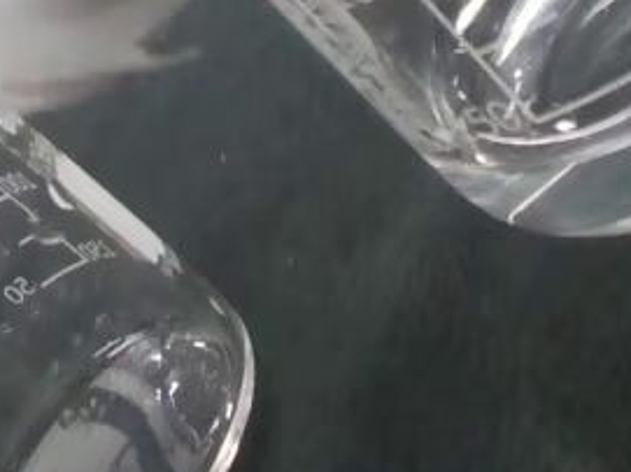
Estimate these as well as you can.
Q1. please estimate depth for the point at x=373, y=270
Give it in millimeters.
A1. 205 mm.

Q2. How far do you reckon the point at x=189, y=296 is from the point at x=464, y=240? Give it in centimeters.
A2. 4.2 cm.

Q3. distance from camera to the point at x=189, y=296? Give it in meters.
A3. 0.207 m.

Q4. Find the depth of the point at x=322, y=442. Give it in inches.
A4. 7.3 in.

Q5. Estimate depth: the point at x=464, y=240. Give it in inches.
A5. 7.7 in.

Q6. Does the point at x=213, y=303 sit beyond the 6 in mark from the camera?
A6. Yes.

